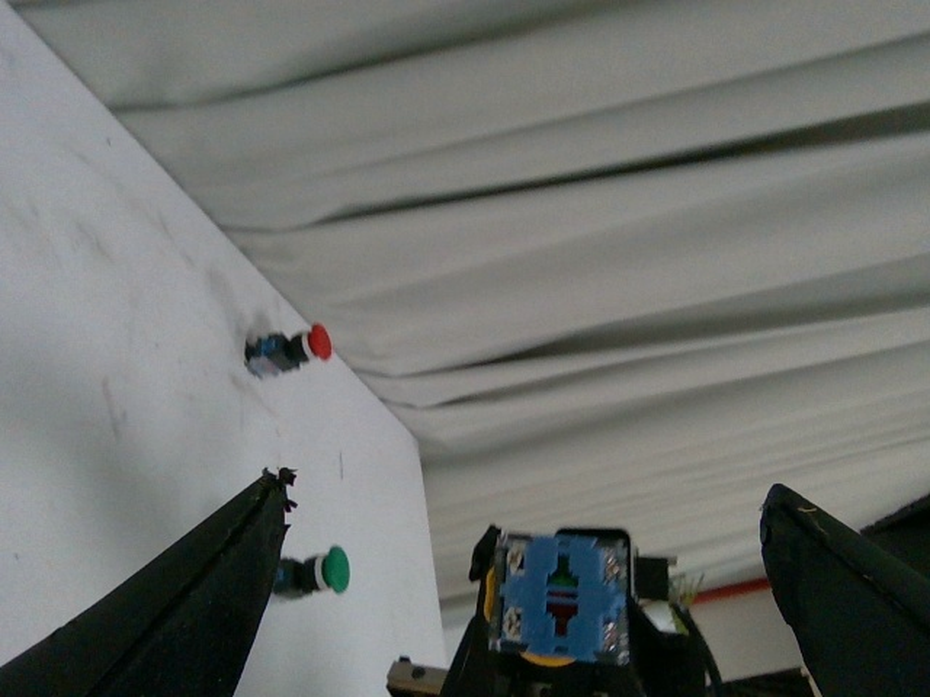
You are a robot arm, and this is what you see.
Reaching the green button located at x=317, y=571 means the fingers travel five inches to the left, twelve inches down and nine inches forward.
